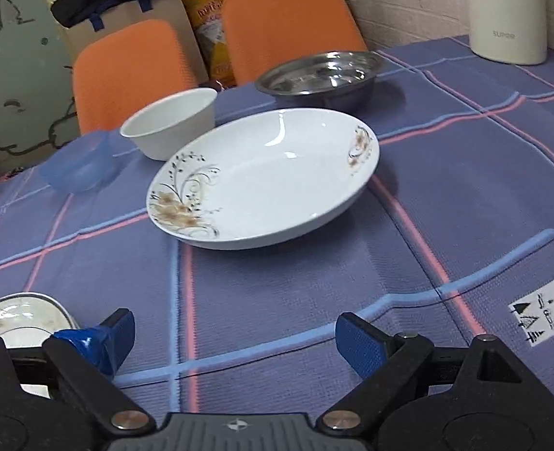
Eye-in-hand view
Can you tell how far the spot at pixel (454,139) is from the camera? -> ~28.5 centimeters
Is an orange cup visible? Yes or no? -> no
